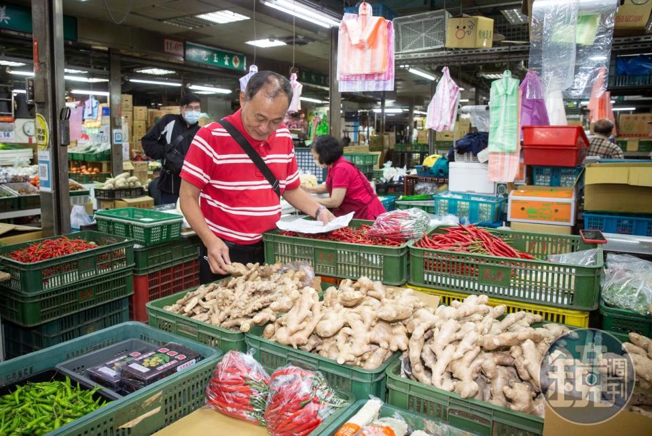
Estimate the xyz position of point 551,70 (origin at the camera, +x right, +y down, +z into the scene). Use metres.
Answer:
(2.41, -1.58, 5.05)

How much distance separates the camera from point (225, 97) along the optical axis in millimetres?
20250

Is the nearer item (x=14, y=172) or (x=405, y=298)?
(x=405, y=298)

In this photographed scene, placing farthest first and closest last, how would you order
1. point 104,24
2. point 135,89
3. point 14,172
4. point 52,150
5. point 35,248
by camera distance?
point 135,89 > point 104,24 > point 14,172 > point 52,150 > point 35,248

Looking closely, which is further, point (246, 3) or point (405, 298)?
point (246, 3)

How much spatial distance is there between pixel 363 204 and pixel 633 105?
13681mm

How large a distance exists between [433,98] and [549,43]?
194cm

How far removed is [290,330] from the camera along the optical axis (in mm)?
2012

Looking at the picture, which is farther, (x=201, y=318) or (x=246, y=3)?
(x=246, y=3)

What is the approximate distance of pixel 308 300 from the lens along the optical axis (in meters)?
2.23

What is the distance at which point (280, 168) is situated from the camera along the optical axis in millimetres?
3232

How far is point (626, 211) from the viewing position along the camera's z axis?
4.39 metres

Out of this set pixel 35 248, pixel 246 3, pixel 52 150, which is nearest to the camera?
pixel 35 248

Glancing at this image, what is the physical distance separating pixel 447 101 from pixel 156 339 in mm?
5570

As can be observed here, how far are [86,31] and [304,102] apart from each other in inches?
552

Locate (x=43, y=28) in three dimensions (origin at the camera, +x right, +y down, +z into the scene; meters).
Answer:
(-2.59, -1.73, 4.32)

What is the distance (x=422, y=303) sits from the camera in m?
2.28

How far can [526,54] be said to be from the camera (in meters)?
6.45

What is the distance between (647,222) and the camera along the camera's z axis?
14.2 feet

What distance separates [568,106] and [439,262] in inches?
483

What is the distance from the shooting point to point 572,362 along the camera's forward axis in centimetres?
134

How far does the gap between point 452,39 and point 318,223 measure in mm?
4423

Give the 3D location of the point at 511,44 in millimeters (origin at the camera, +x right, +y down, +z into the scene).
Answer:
(2499, -2334, 6336)
